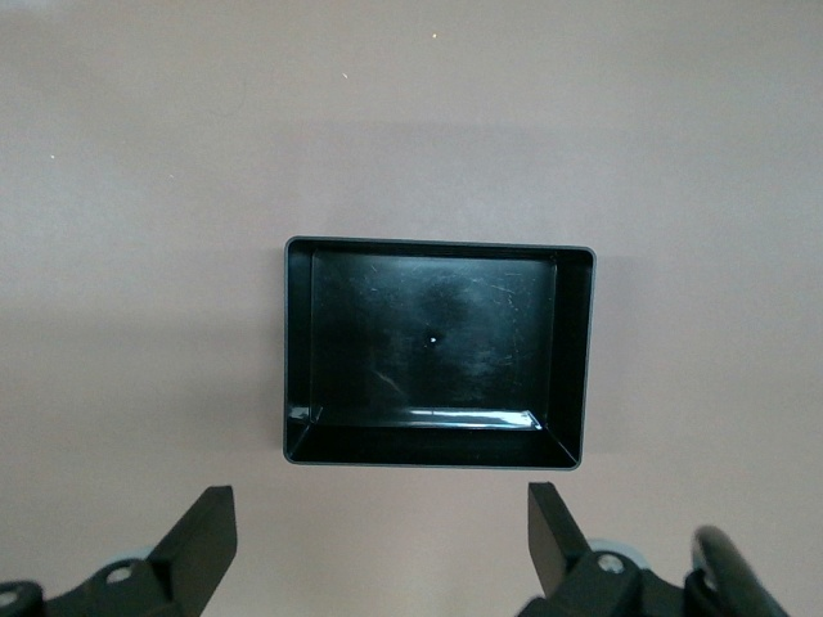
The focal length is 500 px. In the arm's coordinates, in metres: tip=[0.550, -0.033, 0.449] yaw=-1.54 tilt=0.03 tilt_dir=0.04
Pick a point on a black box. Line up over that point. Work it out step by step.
Black box: at (431, 445)
Where the gripper would land: (402, 326)
Gap right in the image ~ 0.032 m
Gap up in the image ~ -0.138 m
Image right, in the arm's axes = (cos(yaw), sin(yaw)) = (cos(-1.54), sin(-1.54)) = (0.031, -1.000)
Image up, in the arm's axes = (-sin(yaw), cos(yaw)) = (1.000, 0.031)
Move = gap right * image right + gap up * image up = 0.032 * (0.031, -1.000) + (-0.138) * (1.000, 0.031) = (-0.137, -0.036) m
Goal = tip + move = (0.550, -0.033) + (-0.137, -0.036) = (0.413, -0.069) m
Length of the move = sqrt((-0.137)**2 + (-0.036)**2) = 0.142 m
Already lined up (within 0.02 m)? 0.142 >= 0.02, so no
